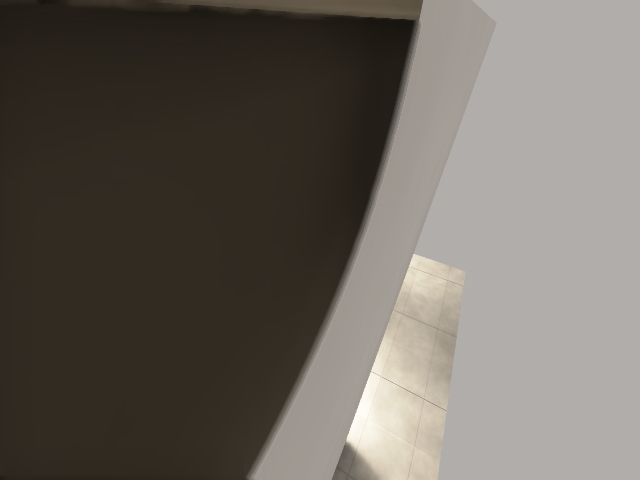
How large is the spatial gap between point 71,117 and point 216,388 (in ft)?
0.654

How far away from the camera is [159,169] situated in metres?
0.106

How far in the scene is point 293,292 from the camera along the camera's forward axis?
28.2cm

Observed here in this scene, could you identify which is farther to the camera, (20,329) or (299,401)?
(20,329)

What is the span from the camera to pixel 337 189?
299 millimetres

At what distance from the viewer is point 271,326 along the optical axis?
0.850ft

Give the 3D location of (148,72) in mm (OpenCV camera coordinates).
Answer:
(-61, -59, 91)

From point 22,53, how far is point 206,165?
65mm

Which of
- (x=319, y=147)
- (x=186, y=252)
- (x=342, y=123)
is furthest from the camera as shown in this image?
(x=342, y=123)

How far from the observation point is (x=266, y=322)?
0.246 m

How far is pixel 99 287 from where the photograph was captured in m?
0.100

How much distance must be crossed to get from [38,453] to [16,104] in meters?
0.127

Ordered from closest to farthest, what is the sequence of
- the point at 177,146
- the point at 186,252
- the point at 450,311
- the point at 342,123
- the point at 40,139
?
the point at 40,139
the point at 177,146
the point at 186,252
the point at 342,123
the point at 450,311

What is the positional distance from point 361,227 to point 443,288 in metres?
3.281

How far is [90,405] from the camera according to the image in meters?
0.113

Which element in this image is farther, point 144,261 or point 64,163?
point 144,261

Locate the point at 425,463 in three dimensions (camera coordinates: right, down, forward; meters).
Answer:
(0.820, 1.737, 1.994)

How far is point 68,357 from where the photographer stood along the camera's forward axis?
98 millimetres

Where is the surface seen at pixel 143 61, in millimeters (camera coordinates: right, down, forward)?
(-61, -62, 89)

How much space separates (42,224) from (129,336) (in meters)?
0.063

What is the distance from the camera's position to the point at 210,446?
22.6cm

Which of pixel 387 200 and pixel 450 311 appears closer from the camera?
pixel 387 200
